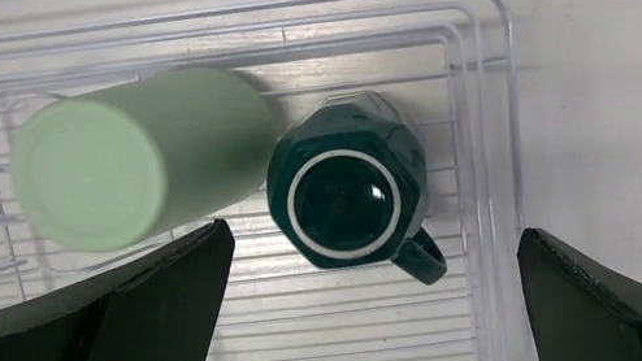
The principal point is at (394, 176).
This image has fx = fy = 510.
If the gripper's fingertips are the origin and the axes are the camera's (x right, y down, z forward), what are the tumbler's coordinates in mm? (-90, -24, 38)
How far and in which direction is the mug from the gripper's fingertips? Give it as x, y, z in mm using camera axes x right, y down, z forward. (-11, -9, 60)
